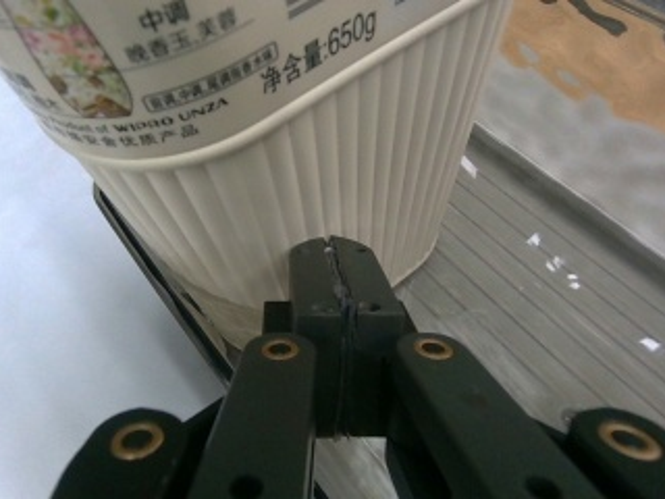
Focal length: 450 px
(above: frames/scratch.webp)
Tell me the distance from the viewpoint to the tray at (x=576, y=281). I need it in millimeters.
Approx. 178 millimetres
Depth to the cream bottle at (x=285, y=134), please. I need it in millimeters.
Approx. 73 millimetres
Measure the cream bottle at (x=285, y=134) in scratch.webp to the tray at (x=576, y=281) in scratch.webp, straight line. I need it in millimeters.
Approx. 148 millimetres
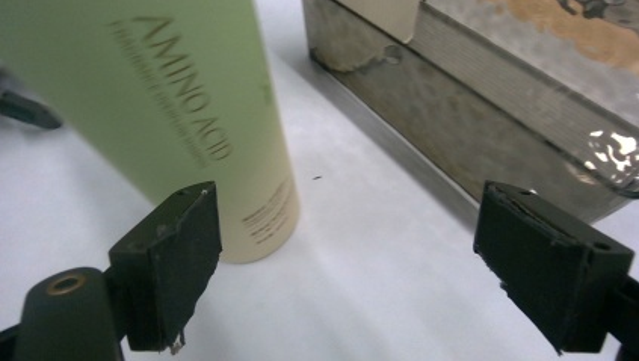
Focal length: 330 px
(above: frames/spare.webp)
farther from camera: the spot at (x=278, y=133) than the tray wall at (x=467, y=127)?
No
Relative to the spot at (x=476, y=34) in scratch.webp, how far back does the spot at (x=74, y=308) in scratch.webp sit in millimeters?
Approx. 94 millimetres
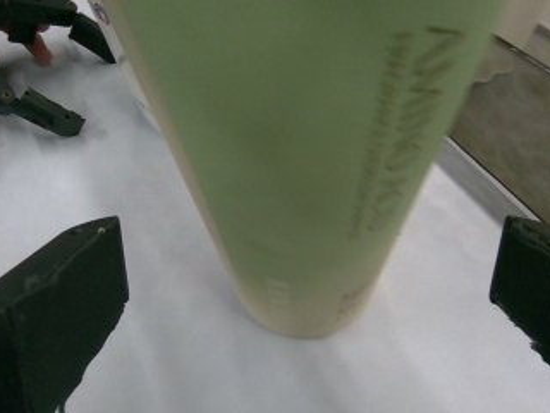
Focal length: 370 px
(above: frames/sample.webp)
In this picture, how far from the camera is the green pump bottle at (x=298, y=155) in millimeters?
Approx. 70 millimetres
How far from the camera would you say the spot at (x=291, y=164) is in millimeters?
Approx. 72 millimetres
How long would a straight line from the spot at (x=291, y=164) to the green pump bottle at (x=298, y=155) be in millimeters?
Approx. 3 millimetres
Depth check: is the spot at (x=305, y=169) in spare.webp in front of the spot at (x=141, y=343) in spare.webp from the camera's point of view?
No
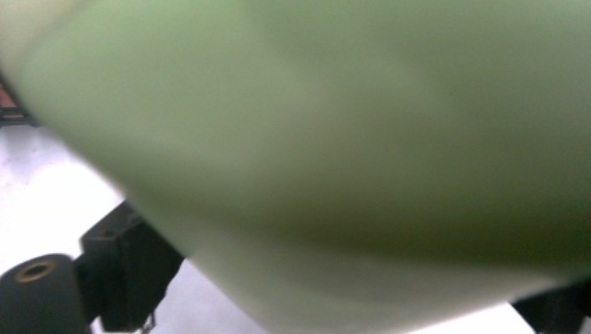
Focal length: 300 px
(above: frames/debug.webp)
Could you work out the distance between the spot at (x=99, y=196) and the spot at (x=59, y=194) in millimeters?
Approx. 31 millimetres
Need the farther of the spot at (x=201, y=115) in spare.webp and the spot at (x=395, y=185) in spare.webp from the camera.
The spot at (x=395, y=185) in spare.webp
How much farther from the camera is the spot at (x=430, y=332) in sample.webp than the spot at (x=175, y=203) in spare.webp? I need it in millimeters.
106 millimetres
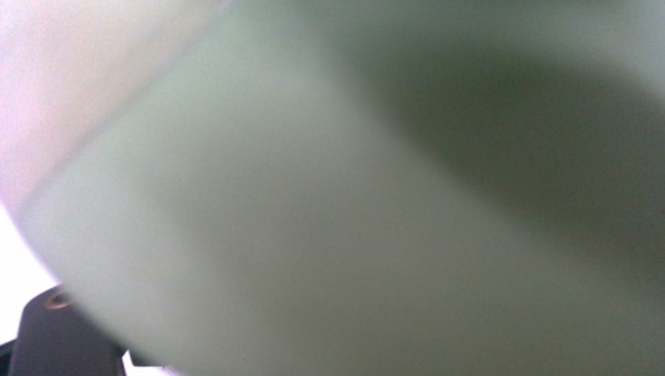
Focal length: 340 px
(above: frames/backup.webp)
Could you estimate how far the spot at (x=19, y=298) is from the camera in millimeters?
Approx. 195 millimetres
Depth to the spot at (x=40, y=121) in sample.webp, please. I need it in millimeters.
Approx. 254 millimetres
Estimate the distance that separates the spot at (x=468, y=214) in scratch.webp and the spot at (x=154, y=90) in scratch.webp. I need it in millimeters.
Approx. 159 millimetres
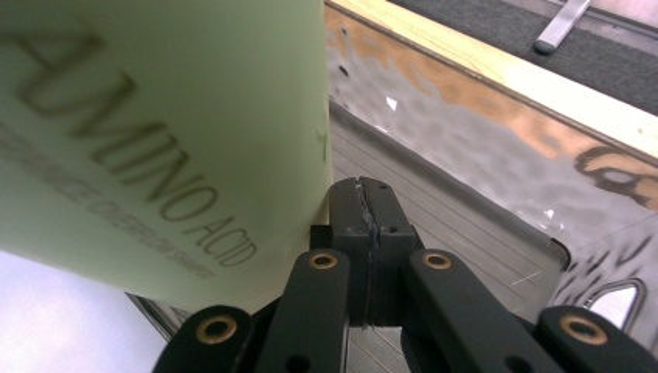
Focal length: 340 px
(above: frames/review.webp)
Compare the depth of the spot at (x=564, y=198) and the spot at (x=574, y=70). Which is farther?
The spot at (x=574, y=70)
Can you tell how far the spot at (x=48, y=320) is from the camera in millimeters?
Approx. 178 millimetres
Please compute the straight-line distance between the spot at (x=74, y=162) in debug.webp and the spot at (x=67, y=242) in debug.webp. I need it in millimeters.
Approx. 69 millimetres
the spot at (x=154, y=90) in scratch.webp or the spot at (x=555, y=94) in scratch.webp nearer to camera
The spot at (x=154, y=90) in scratch.webp
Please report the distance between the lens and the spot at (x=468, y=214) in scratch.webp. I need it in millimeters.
Approx. 193 millimetres
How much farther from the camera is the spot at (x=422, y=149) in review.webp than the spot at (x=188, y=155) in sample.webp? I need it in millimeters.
127 millimetres
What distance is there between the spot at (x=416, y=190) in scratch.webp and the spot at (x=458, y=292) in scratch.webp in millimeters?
Approx. 70 millimetres
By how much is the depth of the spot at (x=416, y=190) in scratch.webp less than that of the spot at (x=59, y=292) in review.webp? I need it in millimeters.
65 millimetres
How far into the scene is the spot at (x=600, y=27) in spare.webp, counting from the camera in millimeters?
Approx. 238 millimetres
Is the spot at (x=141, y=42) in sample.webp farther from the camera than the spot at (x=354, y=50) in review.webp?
No
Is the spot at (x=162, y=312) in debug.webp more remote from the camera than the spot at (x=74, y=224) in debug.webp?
No
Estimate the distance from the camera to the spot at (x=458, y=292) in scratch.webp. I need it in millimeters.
Approx. 177 millimetres
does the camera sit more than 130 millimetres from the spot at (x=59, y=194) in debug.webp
Yes
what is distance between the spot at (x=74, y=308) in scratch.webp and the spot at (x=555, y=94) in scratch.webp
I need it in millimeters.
Approx. 208 millimetres
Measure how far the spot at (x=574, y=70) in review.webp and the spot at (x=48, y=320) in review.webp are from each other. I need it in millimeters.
Approx. 1370 millimetres
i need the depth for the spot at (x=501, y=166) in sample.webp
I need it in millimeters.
Approx. 219 millimetres
